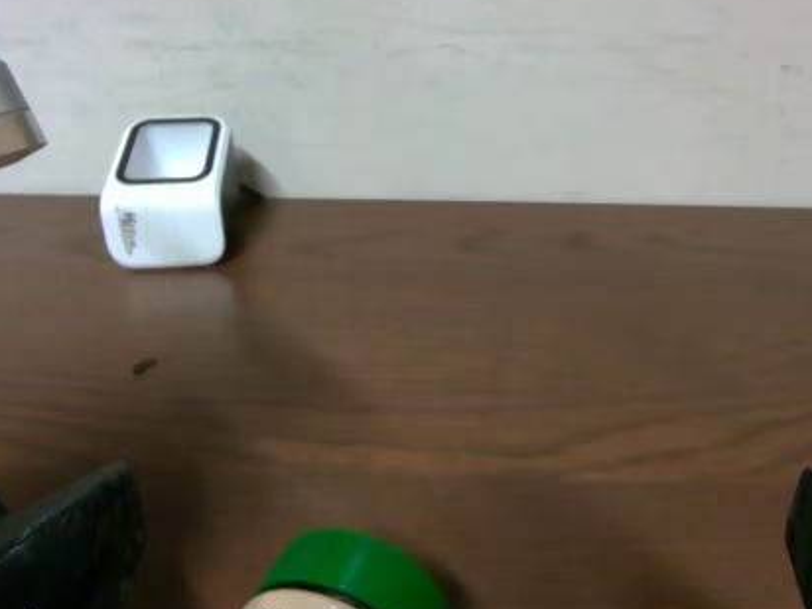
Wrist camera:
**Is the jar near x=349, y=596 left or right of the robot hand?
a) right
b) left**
b

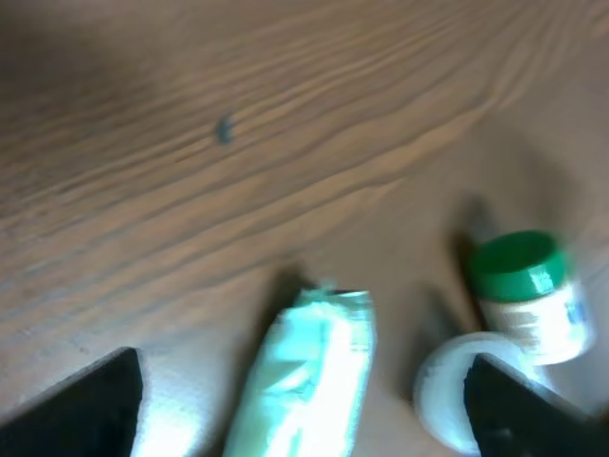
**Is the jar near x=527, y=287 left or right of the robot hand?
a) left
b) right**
b

